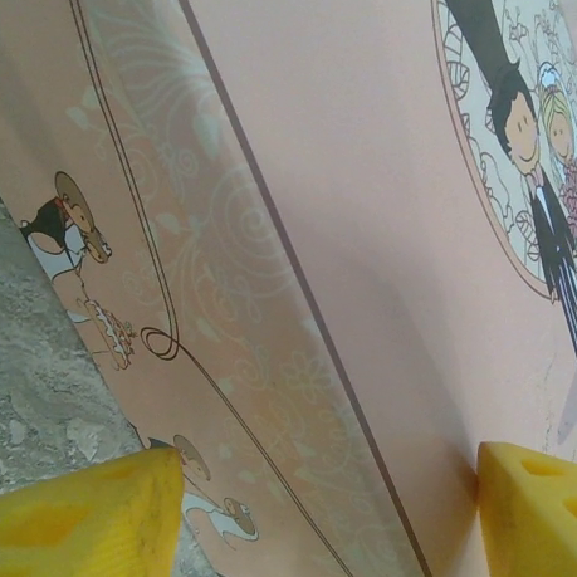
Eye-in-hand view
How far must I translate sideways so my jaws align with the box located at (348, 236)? 0.4 centimeters to the right
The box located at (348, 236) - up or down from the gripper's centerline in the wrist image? up
